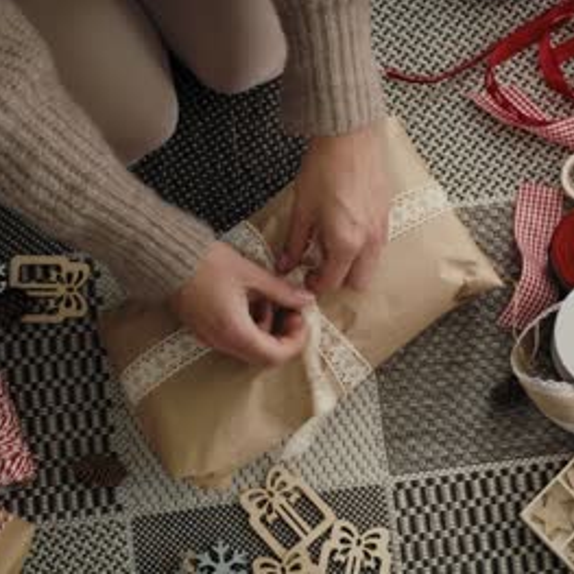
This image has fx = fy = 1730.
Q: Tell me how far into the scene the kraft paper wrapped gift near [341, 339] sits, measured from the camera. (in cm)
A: Roughly 130 centimeters from the viewpoint.
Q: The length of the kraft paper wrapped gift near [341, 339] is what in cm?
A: My estimate is 28 centimeters.
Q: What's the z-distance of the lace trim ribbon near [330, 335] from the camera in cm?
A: 130 centimeters, roughly.
